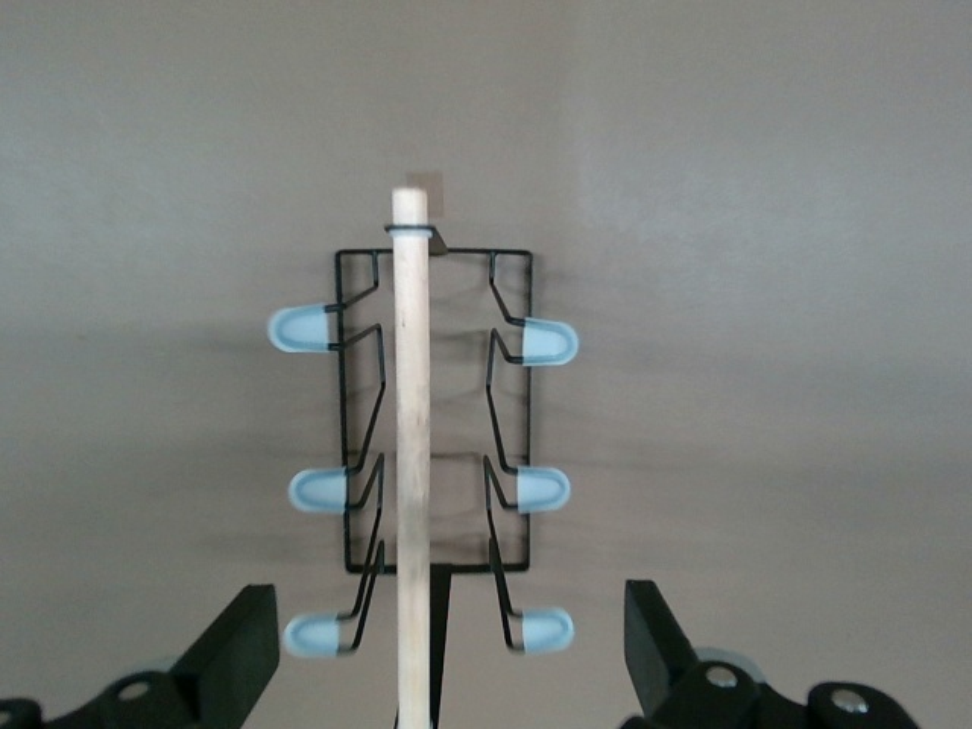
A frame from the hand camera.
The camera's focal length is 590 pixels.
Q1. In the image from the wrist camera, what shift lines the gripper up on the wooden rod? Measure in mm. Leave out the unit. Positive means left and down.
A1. 21, -120

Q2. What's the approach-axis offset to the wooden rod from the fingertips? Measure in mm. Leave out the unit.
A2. 73

